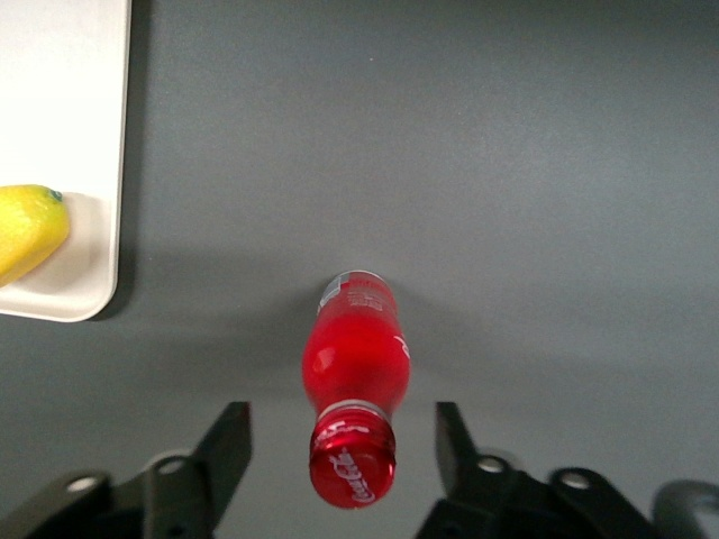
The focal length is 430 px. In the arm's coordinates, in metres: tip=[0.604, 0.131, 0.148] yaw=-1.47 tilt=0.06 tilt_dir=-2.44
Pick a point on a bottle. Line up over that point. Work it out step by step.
Bottle: pixel (355, 359)
Where the gripper would land: (337, 418)
Gap right in the image ≈ 0.007 m
Gap up in the image ≈ 0.013 m
Image right, in the arm's axes = (cos(yaw), sin(yaw)) = (cos(-1.47), sin(-1.47)) = (0.101, -0.995)
Image up, in the arm's axes = (-sin(yaw), cos(yaw)) = (0.995, 0.101)
Move = gap right * image right + gap up * image up = 0.007 * (0.101, -0.995) + 0.013 * (0.995, 0.101) = (0.014, -0.006) m
Goal = tip + move = (0.604, 0.131) + (0.014, -0.006) = (0.618, 0.125) m
Distance to move = sqrt(0.014^2 + (-0.006)^2) = 0.015 m
Lined up before the move (within 0.02 m)? 0.015 < 0.02, so yes
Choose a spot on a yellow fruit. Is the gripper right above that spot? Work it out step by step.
Yellow fruit: pixel (34, 212)
Where the gripper would land: (337, 418)
Gap right in the image ≈ -0.182 m
Gap up in the image ≈ 0.072 m
Image right, in the arm's axes = (cos(yaw), sin(yaw)) = (cos(-1.47), sin(-1.47)) = (0.101, -0.995)
Image up, in the arm's axes = (-sin(yaw), cos(yaw)) = (0.995, 0.101)
Move = gap right * image right + gap up * image up = -0.182 * (0.101, -0.995) + 0.072 * (0.995, 0.101) = (0.053, 0.188) m
Goal = tip + move = (0.604, 0.131) + (0.053, 0.188) = (0.657, 0.319) m
Distance to move = sqrt(0.053^2 + 0.188^2) = 0.195 m
Lined up (within 0.02 m)? 0.195 >= 0.02, so no
